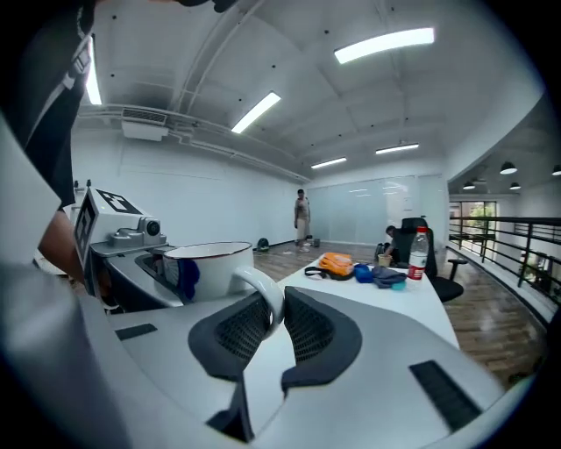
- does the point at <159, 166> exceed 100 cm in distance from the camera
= Yep
